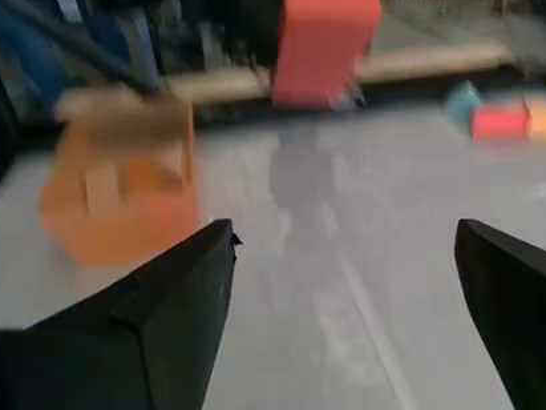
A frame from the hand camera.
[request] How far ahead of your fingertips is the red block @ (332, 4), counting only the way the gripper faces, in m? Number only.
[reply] 0.042
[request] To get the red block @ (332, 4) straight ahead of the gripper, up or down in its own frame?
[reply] up
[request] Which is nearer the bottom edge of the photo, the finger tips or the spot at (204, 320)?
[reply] the spot at (204, 320)
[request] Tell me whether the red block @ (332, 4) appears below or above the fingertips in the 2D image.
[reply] above
